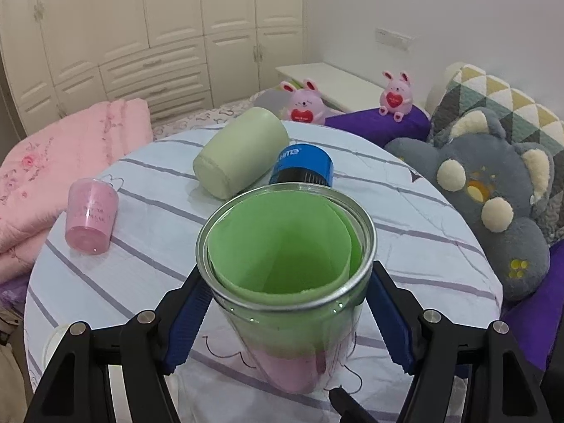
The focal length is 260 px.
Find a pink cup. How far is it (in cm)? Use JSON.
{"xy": [92, 199], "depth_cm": 22.6}
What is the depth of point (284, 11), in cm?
160.7
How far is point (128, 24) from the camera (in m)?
1.180
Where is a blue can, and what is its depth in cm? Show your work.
Location: (305, 163)
Edge pixels: (276, 163), (332, 165)
Size in the image = √((332 - 276)² + (165 - 163)²) = 56 px
True size ≈ 5.8 cm
Depth = focal length × true size / size in the image = 260 × 5.8 / 56 = 26.9 cm
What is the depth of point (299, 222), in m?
0.115
